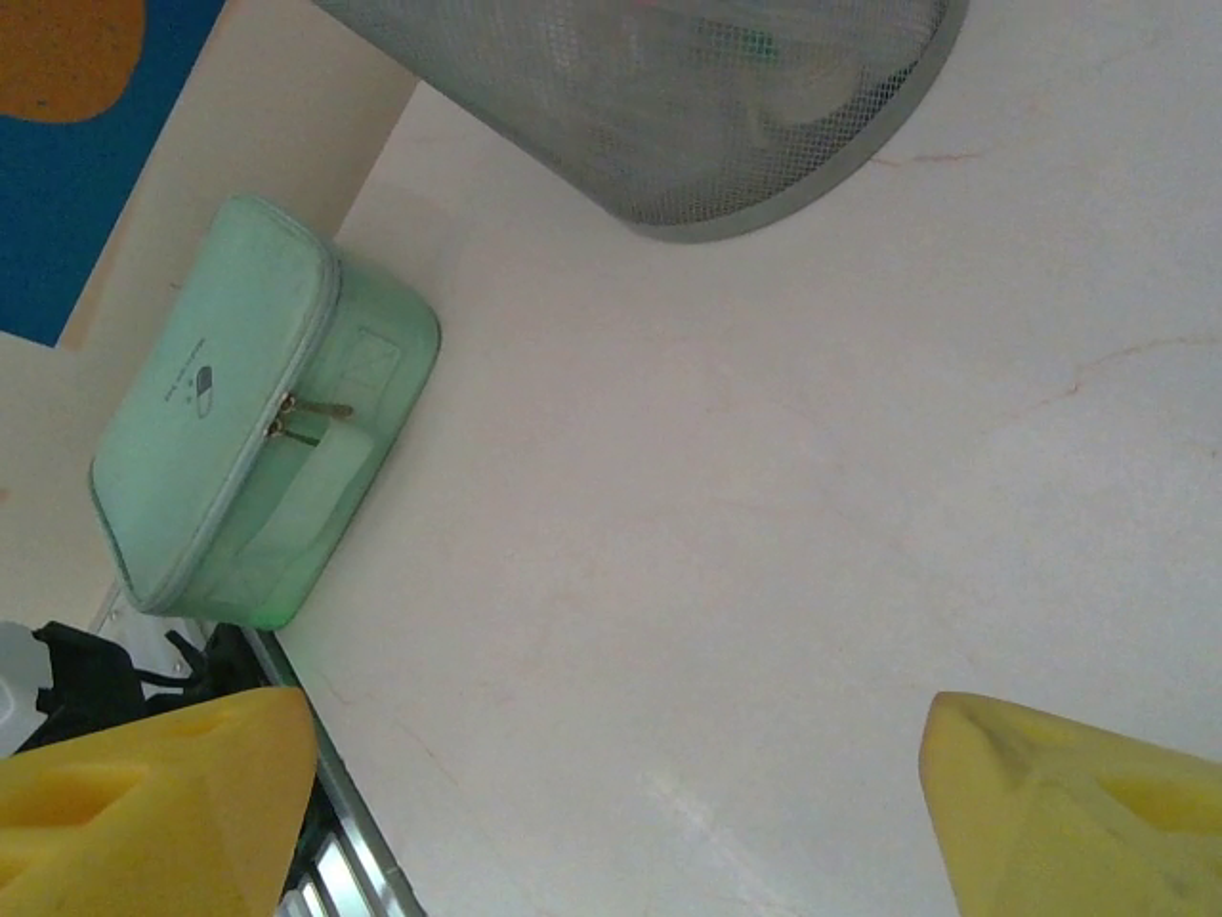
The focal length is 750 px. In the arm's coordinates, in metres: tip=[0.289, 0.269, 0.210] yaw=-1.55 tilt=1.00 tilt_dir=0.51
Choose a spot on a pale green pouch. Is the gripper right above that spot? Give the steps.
Pale green pouch: at (256, 425)
Spot straight below the gripper: (971, 741)
Offset right in the image ≈ -0.331 m
Offset up in the image ≈ 0.166 m
Image right, in the arm's axes = (cos(yaw), sin(yaw)) = (cos(-1.55), sin(-1.55)) = (0.021, -1.000)
Image up, in the arm's axes = (-sin(yaw), cos(yaw)) = (1.000, 0.021)
Move = offset right × image right + offset up × image up = -0.331 × (0.021, -1.000) + 0.166 × (1.000, 0.021) = (0.159, 0.334) m
Target = tip + move = (0.289, 0.269) + (0.159, 0.334) = (0.448, 0.603) m
Length of the move = √(0.159² + 0.334²) = 0.370 m
Lined up (within 0.02 m)? 0.370 ≥ 0.02, so no
